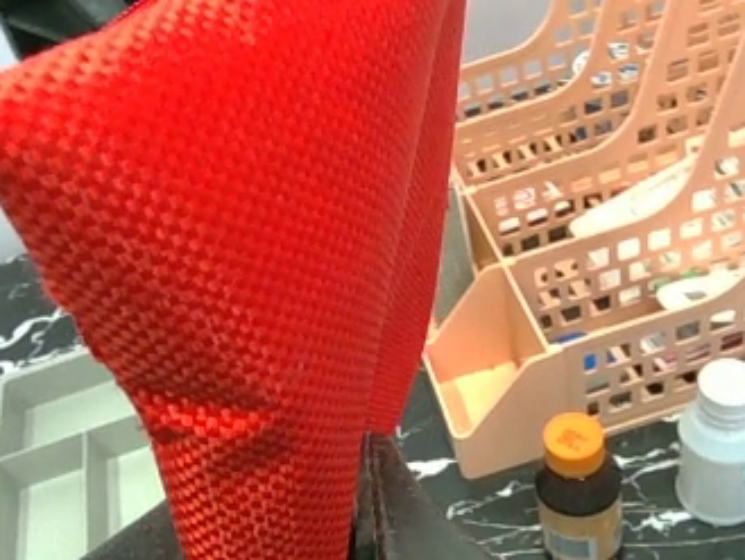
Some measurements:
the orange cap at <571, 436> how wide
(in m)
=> 0.028 m
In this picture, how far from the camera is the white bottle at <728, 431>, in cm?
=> 44.0 cm
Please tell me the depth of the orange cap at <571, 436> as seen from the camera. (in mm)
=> 433 mm
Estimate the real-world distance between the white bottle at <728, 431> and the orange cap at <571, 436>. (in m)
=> 0.080 m
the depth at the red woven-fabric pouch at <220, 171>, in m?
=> 0.063 m
